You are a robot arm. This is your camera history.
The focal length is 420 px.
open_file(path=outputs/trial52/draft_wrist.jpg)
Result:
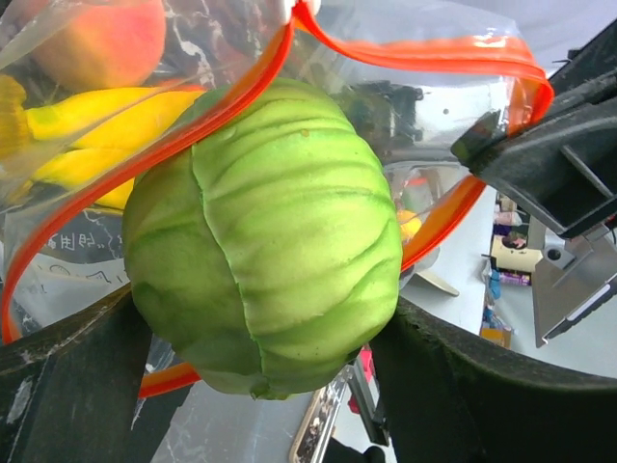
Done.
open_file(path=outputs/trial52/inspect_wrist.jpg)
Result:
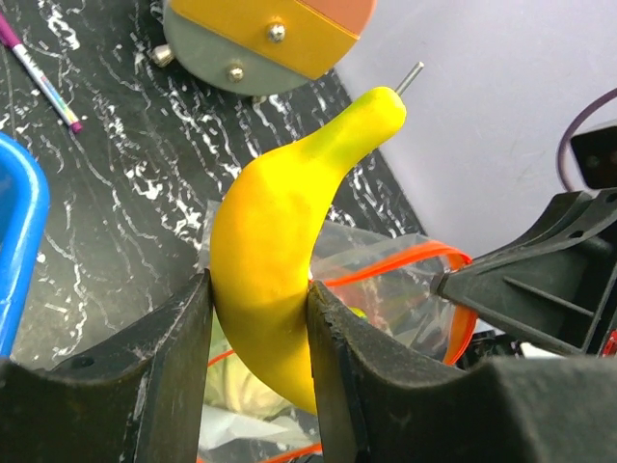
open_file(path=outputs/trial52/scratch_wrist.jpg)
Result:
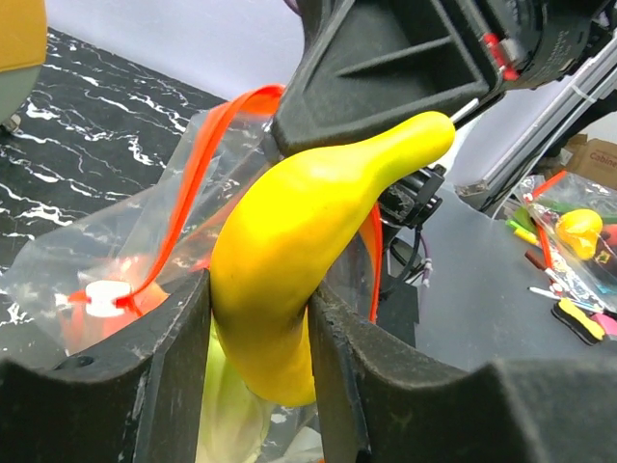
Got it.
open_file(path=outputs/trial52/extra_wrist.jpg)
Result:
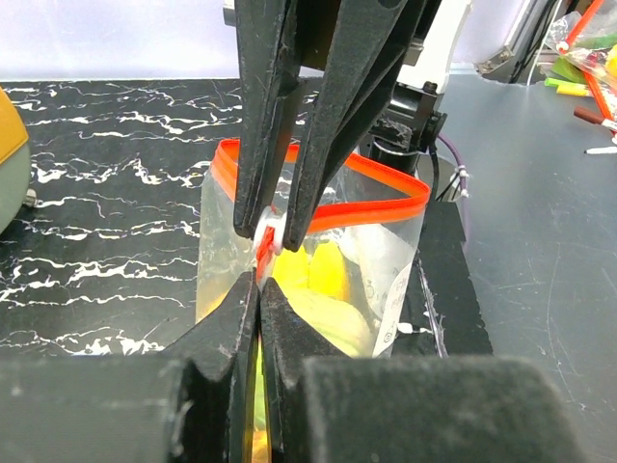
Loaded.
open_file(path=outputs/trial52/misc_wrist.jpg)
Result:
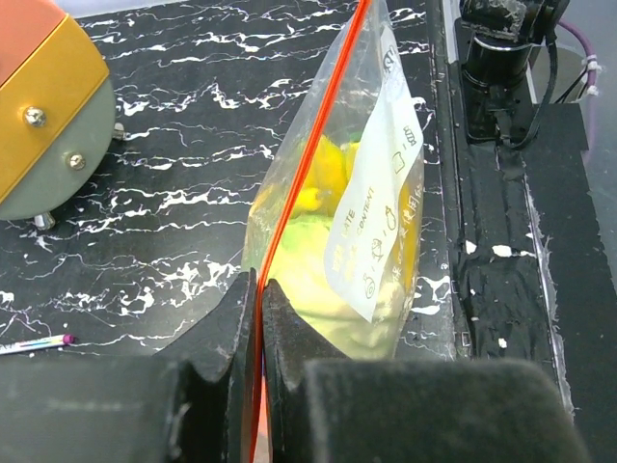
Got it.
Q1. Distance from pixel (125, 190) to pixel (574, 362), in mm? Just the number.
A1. 508

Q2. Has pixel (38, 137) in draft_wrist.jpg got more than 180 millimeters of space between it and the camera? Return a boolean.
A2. false

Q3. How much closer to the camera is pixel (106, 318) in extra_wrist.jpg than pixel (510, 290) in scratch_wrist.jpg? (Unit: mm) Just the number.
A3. 246

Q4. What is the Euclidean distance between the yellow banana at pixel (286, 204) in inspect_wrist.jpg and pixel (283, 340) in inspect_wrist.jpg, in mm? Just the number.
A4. 49

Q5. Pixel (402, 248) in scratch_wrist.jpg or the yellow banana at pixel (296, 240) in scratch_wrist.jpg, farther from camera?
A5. pixel (402, 248) in scratch_wrist.jpg

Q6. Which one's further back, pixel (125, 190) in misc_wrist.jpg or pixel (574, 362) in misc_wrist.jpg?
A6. pixel (125, 190) in misc_wrist.jpg

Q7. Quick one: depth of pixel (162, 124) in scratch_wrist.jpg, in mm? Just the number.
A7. 609

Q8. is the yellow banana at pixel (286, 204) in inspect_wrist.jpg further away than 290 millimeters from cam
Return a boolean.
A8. false

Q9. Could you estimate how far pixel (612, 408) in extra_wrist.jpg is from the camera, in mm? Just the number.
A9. 420

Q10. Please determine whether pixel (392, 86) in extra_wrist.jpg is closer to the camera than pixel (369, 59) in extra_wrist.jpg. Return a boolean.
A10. false

